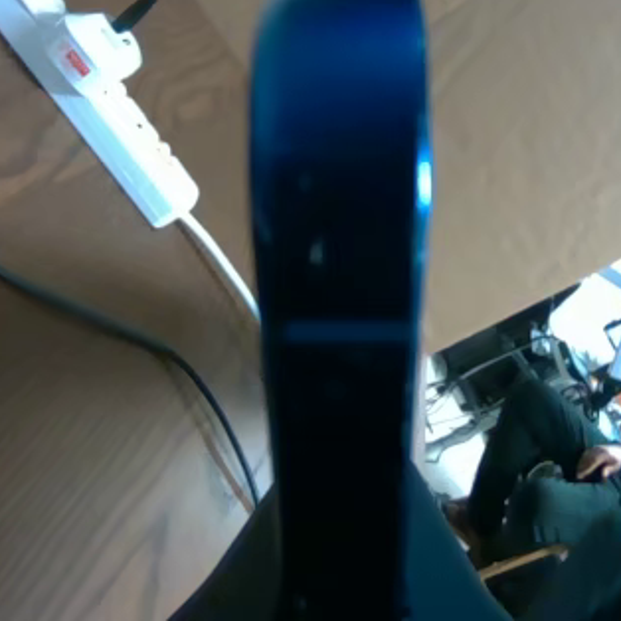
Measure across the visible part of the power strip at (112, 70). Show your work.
True span: about 7.0 cm
Opposite edges: (62, 110), (140, 48)
Span in the image = sqrt((140 - 62)^2 + (110 - 48)^2) = 100 px
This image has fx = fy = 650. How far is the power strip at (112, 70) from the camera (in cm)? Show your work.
Distance from the camera = focal length * true span / span in the image = 650 * 7.0 / 100 = 45.5 cm
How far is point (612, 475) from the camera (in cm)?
195.0
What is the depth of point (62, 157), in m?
0.43
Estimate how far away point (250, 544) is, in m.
0.07
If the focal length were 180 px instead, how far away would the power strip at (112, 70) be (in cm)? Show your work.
Distance from the camera = focal length * true span / span in the image = 180 * 7.0 / 100 = 12.6 cm
